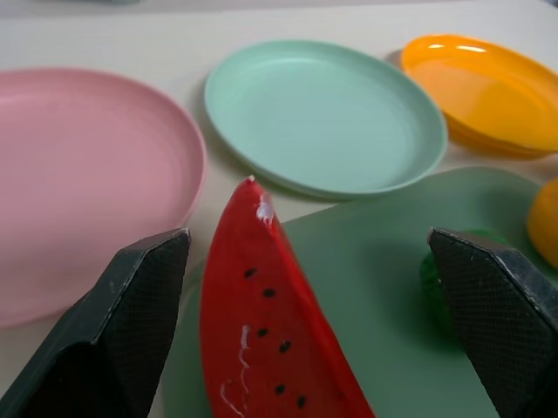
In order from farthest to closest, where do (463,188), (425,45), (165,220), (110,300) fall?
1. (425,45)
2. (463,188)
3. (165,220)
4. (110,300)

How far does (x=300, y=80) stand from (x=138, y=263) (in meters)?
0.304

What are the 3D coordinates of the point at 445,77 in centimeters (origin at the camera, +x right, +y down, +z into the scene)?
(18.9, -15.2, 38.7)

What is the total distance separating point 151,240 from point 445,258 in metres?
0.077

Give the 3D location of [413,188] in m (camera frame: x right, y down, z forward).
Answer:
(0.106, -0.018, 0.272)

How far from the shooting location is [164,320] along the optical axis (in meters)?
0.080

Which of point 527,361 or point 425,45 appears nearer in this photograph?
point 527,361

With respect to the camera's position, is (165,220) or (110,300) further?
(165,220)

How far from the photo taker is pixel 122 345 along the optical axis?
0.062 m

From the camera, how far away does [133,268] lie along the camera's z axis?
6.8 centimetres

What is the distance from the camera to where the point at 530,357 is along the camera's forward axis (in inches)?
2.40

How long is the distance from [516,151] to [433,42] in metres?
0.181

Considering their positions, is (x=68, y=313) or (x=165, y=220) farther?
(x=165, y=220)

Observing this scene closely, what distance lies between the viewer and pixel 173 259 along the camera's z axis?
88 millimetres

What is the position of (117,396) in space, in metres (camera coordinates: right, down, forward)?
(-0.029, 0.034, 0.061)

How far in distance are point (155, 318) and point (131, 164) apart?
190 mm

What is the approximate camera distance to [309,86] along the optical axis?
333 mm

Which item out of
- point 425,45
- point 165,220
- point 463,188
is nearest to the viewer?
point 165,220

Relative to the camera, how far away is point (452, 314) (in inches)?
3.50

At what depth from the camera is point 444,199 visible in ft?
0.876

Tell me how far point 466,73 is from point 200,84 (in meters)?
0.310

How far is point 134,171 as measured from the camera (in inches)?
9.27

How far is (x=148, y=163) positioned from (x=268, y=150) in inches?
3.49
